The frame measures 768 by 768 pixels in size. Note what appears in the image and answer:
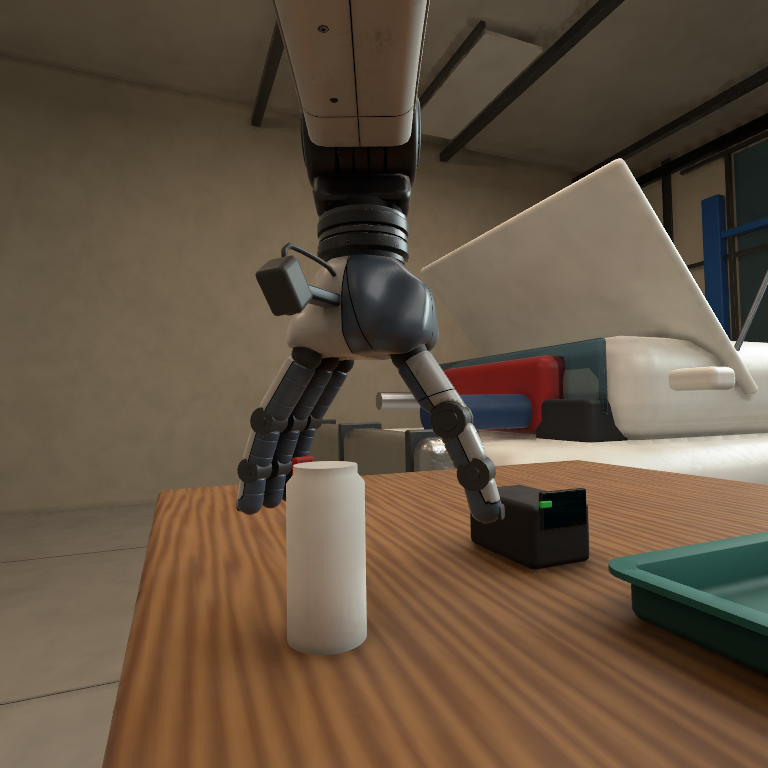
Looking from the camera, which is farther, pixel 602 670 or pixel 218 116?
pixel 218 116

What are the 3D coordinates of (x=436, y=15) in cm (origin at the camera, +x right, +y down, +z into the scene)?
(44.1, -309.2, 425.7)

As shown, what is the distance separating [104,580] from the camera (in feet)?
9.000

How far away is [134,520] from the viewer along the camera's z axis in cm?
419.6

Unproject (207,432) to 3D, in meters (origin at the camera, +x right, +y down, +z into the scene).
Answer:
(-1.802, 0.495, 5.179)

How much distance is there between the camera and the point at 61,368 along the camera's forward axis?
471.7 cm

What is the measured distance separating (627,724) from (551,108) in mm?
6546

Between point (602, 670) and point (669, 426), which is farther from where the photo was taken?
point (669, 426)

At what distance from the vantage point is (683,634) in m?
0.268

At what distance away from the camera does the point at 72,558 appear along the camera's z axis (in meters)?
3.157

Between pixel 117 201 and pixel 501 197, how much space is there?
455.3 centimetres

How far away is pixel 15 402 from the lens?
457.1 cm

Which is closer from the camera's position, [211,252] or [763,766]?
[763,766]

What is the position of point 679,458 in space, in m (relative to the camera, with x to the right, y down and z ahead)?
(1.223, 0.308, 2.100)

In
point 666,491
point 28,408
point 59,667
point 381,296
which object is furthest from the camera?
point 28,408

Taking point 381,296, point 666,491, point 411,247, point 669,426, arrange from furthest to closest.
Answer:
point 411,247 → point 669,426 → point 666,491 → point 381,296

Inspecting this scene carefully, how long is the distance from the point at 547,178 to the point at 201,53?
180.26 inches

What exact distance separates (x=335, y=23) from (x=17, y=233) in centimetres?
568.4

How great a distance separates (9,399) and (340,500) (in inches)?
214.02

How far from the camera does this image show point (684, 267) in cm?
233.1

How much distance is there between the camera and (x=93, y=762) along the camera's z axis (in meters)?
1.333

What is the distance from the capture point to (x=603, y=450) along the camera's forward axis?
204.5 centimetres

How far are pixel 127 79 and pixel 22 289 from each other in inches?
91.17
